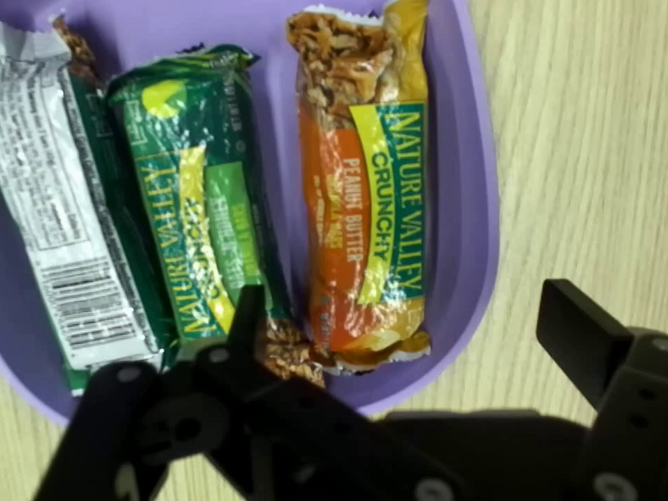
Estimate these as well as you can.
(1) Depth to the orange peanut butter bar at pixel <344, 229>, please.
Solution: roughly 0.167 metres
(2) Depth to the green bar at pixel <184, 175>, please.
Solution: roughly 0.162 metres
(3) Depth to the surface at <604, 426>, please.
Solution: roughly 0.084 metres
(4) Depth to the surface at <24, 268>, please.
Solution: roughly 0.188 metres
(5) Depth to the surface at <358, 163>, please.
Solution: roughly 0.163 metres
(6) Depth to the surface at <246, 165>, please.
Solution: roughly 0.167 metres
